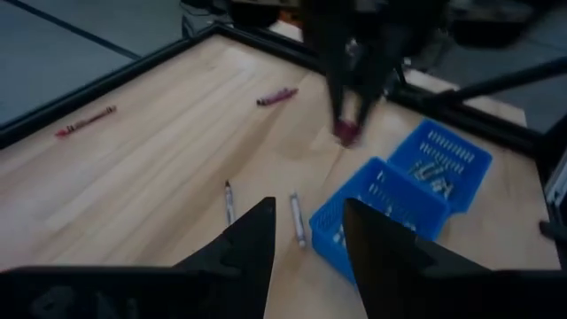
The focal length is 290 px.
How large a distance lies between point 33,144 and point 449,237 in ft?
1.90

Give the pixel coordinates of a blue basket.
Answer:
[381, 208]

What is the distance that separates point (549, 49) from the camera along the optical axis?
3.33 meters

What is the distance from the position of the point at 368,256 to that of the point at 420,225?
33.6cm

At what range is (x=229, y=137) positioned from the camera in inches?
17.81

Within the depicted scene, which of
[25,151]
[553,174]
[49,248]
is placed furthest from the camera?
[553,174]

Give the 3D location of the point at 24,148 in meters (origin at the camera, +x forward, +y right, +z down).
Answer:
(0.379, -0.349, -0.018)

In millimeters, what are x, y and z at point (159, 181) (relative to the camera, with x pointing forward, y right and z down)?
(377, -167, 25)

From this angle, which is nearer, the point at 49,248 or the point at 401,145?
the point at 49,248

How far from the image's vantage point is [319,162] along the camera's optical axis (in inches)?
17.54

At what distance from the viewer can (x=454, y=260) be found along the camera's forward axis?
0.06 meters

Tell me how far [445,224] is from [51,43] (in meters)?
2.67

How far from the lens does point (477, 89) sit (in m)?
0.52

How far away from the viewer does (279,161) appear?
43.4 cm

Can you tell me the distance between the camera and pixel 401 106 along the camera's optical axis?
1.940 feet

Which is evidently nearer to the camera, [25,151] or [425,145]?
[25,151]

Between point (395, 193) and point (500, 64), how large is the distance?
3.41m

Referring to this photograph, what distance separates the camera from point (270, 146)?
0.45 m
